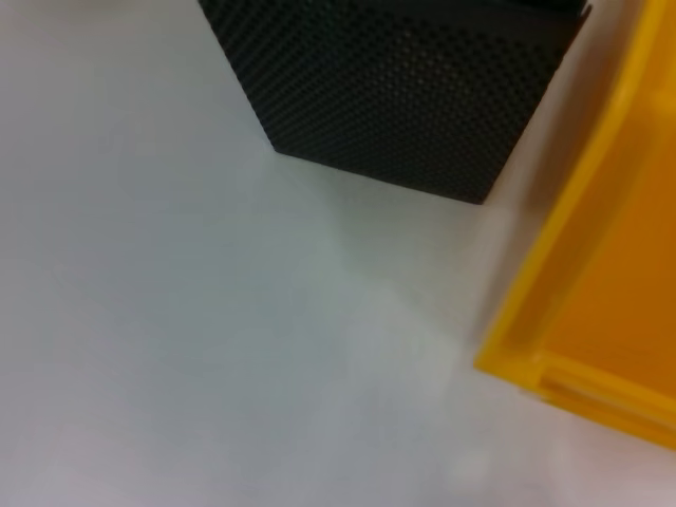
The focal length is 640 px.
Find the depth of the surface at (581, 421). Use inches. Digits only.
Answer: 7.4
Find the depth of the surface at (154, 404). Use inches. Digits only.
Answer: 7.8
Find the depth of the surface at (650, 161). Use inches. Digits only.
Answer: 3.6
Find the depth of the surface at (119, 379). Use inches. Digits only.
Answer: 7.9
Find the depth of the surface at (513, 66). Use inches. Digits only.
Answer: 4.5
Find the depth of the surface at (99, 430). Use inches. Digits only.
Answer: 7.8
